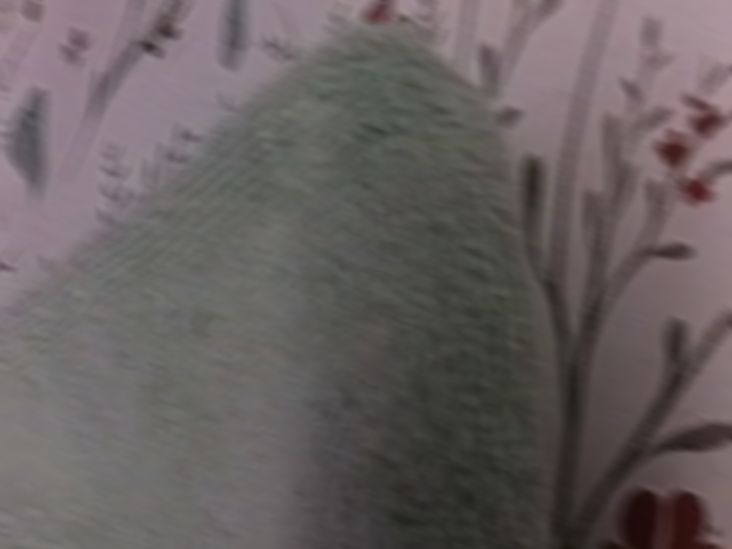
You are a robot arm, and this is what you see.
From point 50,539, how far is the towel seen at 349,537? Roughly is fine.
~8cm
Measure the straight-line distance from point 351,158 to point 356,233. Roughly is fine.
~1cm
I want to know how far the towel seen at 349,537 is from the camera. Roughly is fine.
~10cm
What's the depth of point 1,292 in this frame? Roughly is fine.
~20cm
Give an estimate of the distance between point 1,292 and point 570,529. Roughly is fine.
~16cm
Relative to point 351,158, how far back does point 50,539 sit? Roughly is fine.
~4cm
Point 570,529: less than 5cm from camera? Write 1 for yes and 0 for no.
0
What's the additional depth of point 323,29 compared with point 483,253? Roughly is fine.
~5cm
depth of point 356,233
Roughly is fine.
~11cm
